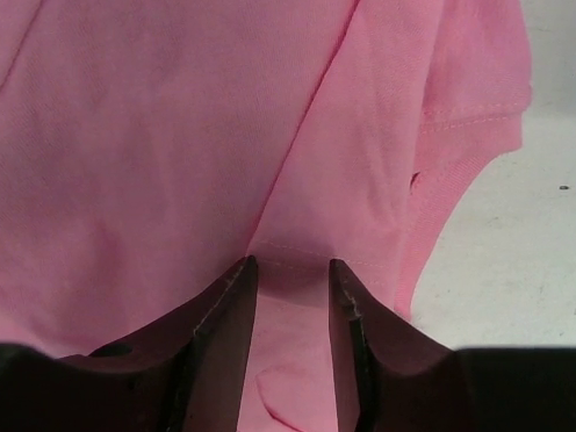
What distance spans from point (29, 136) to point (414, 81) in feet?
0.369

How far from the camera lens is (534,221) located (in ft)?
0.610

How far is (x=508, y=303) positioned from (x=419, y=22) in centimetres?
13.8

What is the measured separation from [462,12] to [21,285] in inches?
6.18

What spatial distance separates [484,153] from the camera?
156mm

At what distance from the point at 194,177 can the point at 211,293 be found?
4.7cm

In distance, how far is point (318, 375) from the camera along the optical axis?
19.8cm

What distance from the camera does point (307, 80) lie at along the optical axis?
0.142m

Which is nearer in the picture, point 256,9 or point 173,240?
point 256,9

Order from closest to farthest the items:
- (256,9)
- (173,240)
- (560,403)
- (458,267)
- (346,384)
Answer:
1. (560,403)
2. (346,384)
3. (256,9)
4. (173,240)
5. (458,267)

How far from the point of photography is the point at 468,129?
0.145 m

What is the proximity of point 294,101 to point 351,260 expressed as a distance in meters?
0.060

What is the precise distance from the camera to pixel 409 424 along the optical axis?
0.053 m

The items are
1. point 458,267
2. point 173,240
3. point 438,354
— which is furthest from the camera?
point 458,267

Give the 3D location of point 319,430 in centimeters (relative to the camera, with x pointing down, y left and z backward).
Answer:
(10.1, -1.5, -21.3)

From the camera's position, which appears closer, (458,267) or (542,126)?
(542,126)

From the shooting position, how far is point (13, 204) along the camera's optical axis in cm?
13.5

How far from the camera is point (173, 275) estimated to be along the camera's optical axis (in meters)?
0.157

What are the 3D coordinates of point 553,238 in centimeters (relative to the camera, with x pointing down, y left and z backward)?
(1.0, -11.6, -19.2)

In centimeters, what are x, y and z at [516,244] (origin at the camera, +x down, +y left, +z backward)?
(1.2, -9.8, -19.0)

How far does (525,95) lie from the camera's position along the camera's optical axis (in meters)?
0.139

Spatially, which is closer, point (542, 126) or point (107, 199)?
point (107, 199)

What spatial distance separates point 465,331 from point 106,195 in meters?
0.165
